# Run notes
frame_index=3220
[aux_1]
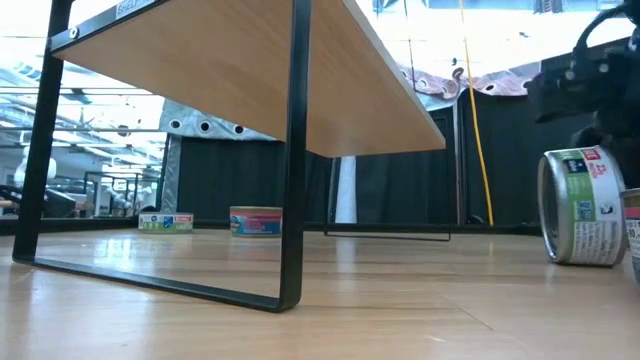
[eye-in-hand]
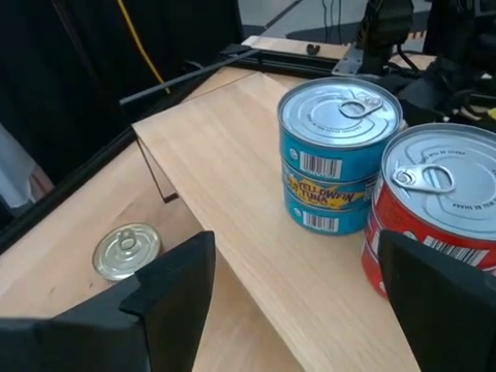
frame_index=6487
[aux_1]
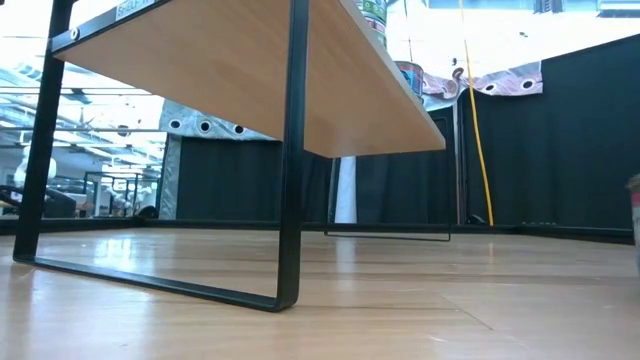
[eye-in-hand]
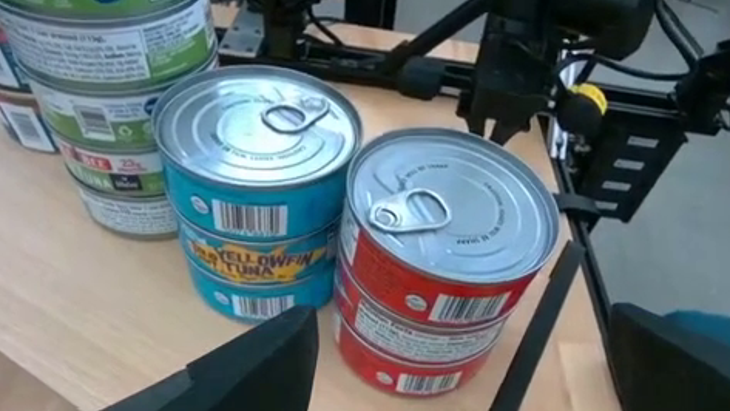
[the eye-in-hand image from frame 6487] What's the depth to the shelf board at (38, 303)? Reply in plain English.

About 24.7 centimetres from the camera.

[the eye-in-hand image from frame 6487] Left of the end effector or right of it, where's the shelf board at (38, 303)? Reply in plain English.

Looks like left.

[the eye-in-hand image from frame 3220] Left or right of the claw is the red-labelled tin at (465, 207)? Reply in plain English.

Right.

